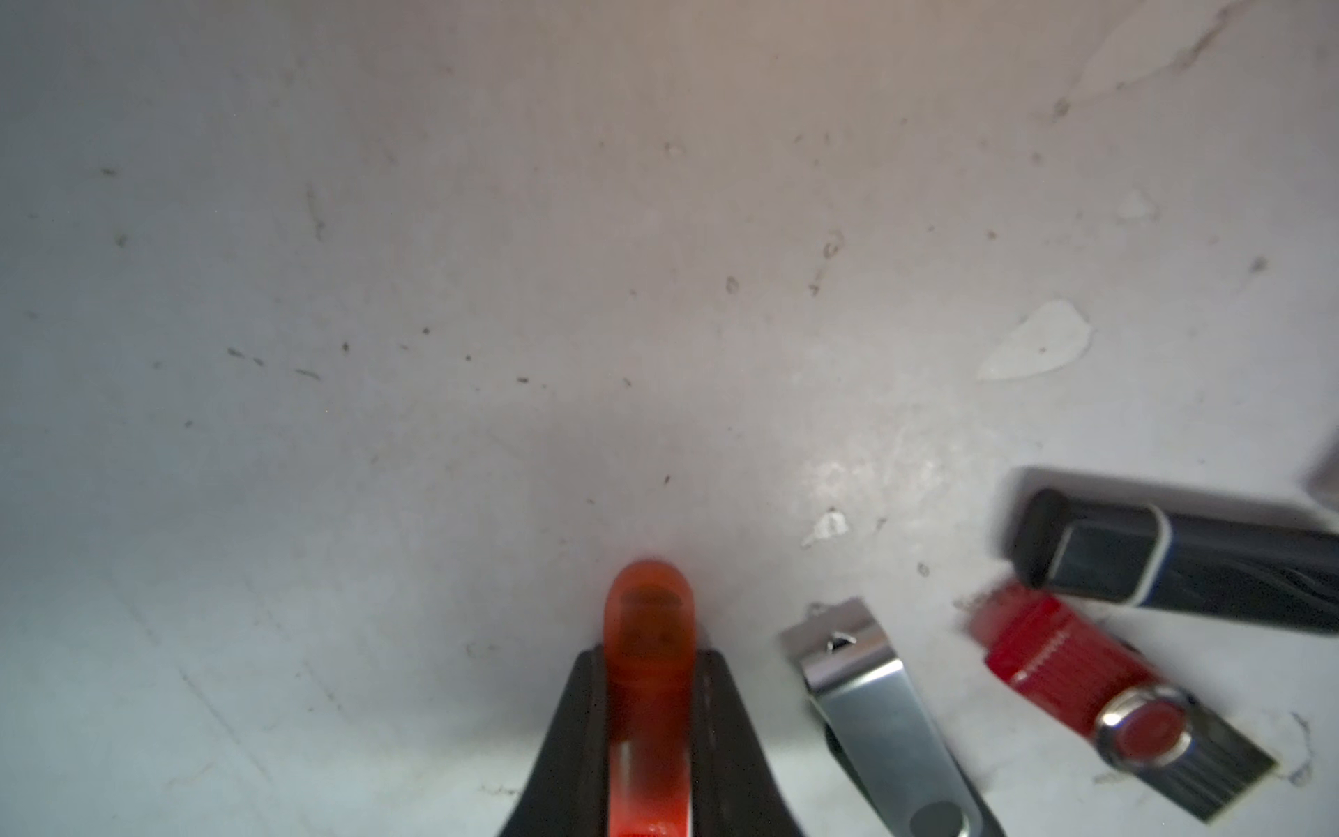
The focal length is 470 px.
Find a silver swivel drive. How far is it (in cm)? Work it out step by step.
Pixel: (876, 718)
Endpoints: (841, 764), (928, 712)
Size in pixels = √((928 - 841)² + (764 - 712)²) = 101 px
Physical size ≈ 2.0 cm
Depth = focal length × physical size / size in pixels = 470 × 2.0 / 101 = 9.3 cm
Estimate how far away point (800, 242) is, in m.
0.08
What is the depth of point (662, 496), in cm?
8.8
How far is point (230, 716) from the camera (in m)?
0.10
